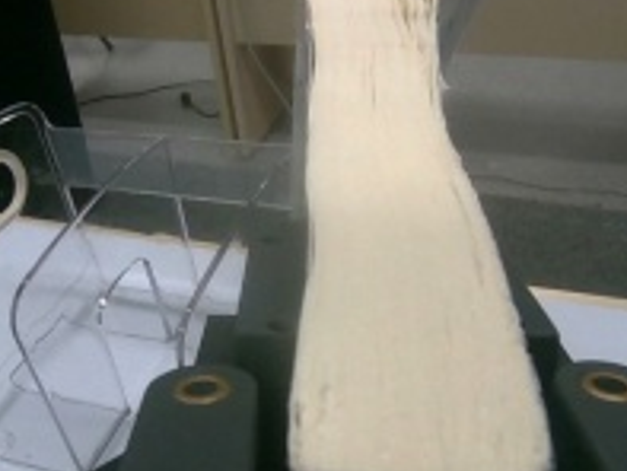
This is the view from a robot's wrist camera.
For pixel <4, 74> versus pixel <361, 415>, closer to the camera is pixel <361, 415>.
In this image, the depth of pixel <323, 176> is roughly 9 cm.
The direct distance between pixel <421, 278> and pixel <450, 345> works out to 1 cm.
